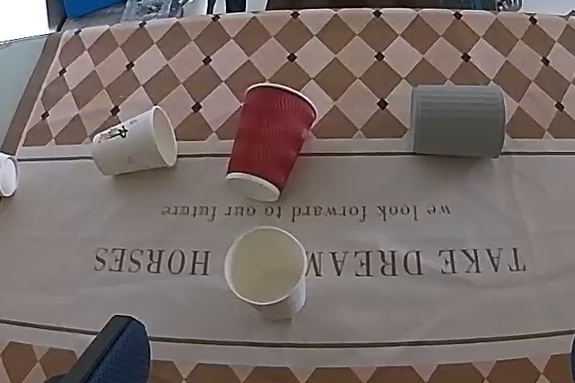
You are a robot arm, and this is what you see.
If a tracker's offset is estimated x minus true x (rightward positive), and it put the estimate on the printed white cup located at <135, 142> when the truth was the red ribbed cup located at <269, 142>, is the offset positive or negative?
negative
The printed white cup located at <135, 142> would fall on which page of a book spread, left or right, if the image is printed as-is?
left
Suppose a robot labels objects in order along a horizontal pass, and the grey ribbed cup located at <459, 122> gets a later label than the red ribbed cup located at <269, 142>. Did it start at the left or right?
left
Suppose a fan blew on the grey ribbed cup located at <459, 122> from the side that faces away from the centre of the picture. Which way would it get pushed, left or right?
left
